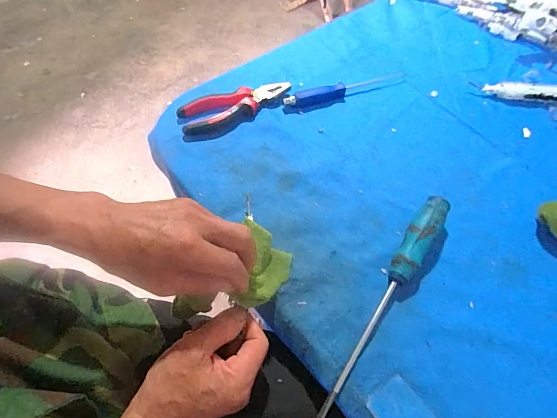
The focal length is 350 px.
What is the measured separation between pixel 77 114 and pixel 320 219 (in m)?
1.272

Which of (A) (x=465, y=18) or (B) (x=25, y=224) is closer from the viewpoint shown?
(B) (x=25, y=224)

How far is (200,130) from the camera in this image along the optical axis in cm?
45.6

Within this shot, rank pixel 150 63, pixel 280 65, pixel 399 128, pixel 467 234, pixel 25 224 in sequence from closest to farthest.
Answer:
pixel 25 224 < pixel 467 234 < pixel 399 128 < pixel 280 65 < pixel 150 63

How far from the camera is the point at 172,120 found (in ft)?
1.520

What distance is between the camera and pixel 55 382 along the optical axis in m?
0.289

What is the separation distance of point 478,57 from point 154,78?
1.252 meters

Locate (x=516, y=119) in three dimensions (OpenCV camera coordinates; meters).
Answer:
(0.328, -0.124, 0.500)

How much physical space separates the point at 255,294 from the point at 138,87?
1.364 meters

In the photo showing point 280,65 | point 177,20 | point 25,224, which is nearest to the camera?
point 25,224

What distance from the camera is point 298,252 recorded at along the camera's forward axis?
37.5 cm

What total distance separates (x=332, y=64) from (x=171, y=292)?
42.8 centimetres

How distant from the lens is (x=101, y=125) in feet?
4.176

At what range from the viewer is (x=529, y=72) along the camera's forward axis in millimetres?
542

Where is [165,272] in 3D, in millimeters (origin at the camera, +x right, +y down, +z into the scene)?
(-92, 52, 281)

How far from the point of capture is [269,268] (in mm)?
364

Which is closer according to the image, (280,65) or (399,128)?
(399,128)

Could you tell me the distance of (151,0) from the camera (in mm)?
1750

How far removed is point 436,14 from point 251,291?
23.84 inches

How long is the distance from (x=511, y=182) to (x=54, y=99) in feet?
5.086

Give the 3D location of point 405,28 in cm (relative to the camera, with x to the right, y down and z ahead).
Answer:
(21.6, -30.9, 60.9)

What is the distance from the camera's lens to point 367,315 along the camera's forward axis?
0.342m

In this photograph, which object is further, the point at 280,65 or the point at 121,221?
the point at 280,65
